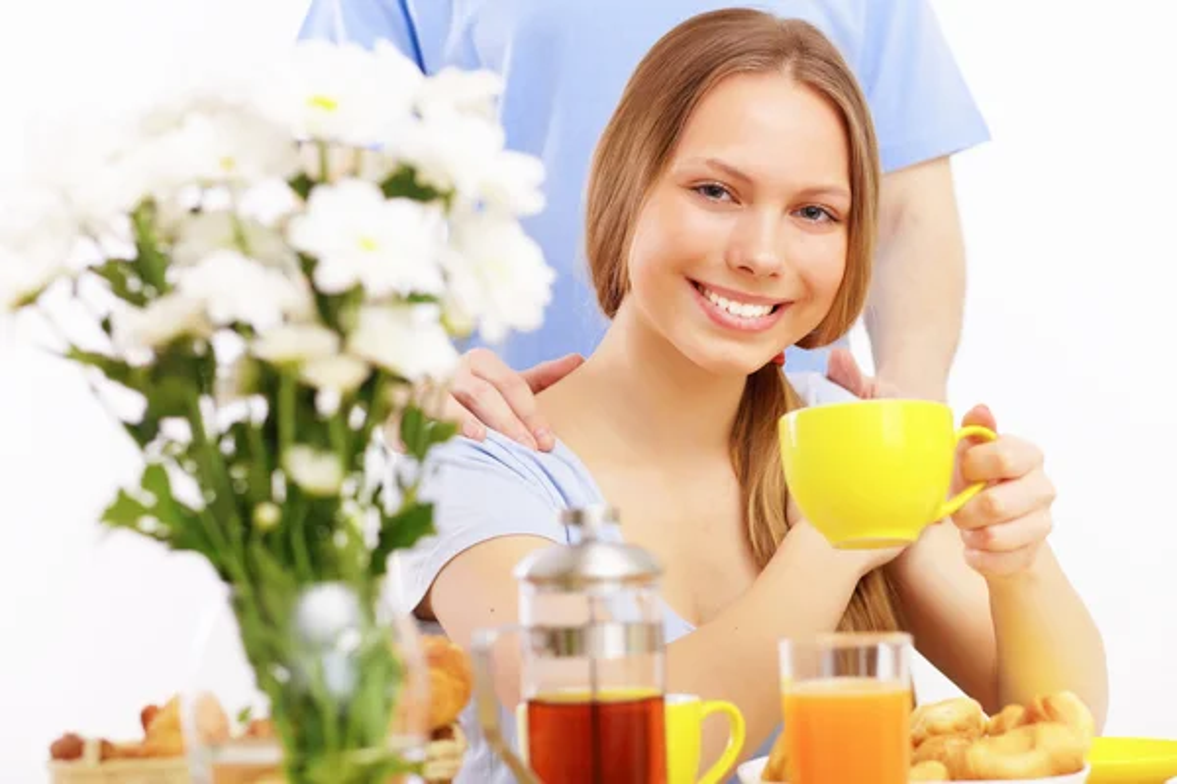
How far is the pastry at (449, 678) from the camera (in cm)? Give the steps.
Endpoints: (440, 635), (447, 727)
Actual size ~ 3.3 cm
Apparent size = sqrt((447 - 440)**2 + (727 - 635)**2) = 92 px
Focal length ~ 2670 px
Depth = focal length * actual size / apparent size = 2670 * 3.3 / 92 = 95.8 cm
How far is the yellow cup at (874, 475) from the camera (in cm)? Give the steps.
Endpoints: (779, 438), (996, 438)
Actual size ~ 8.4 cm
Apparent size = 996 - 779 = 217 px
Depth = focal length * actual size / apparent size = 2670 * 8.4 / 217 = 103.4 cm
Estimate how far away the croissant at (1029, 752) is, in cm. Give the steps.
Endpoints: (960, 759), (1090, 744)
Actual size ~ 5.1 cm
Apparent size = sqrt((1090 - 960)**2 + (759 - 744)**2) = 131 px
Depth = focal length * actual size / apparent size = 2670 * 5.1 / 131 = 103.9 cm
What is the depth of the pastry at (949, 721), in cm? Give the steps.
Endpoints: (910, 730), (989, 718)
Actual size ~ 3.2 cm
Apparent size = sqrt((989 - 910)**2 + (730 - 718)**2) = 80 px
Depth = focal length * actual size / apparent size = 2670 * 3.2 / 80 = 106.8 cm
